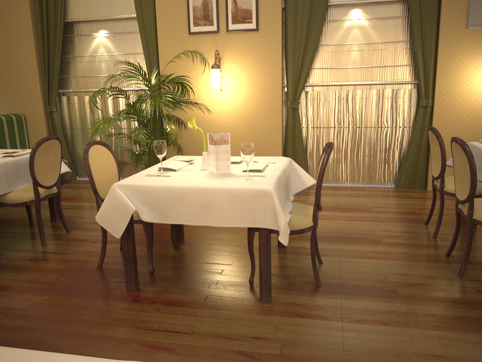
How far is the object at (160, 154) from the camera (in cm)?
288.1
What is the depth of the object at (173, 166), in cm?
309.7
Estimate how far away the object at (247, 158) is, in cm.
262.5
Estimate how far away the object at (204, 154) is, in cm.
299.6
